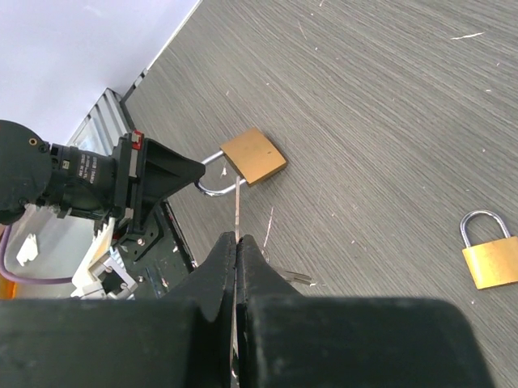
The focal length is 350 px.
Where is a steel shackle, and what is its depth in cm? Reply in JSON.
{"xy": [474, 213], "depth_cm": 27.1}
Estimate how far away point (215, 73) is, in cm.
52.7
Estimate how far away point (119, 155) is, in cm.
31.2
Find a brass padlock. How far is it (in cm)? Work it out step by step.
Position in the image: (498, 260)
Endpoints: (478, 210), (507, 283)
Apparent size = √((507 − 478)² + (283 − 210)²) = 79 px
True size ≈ 5.9 cm
Distance = focal length × true size / apparent size = 350 × 5.9 / 79 = 26.1 cm
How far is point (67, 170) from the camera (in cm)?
28.8
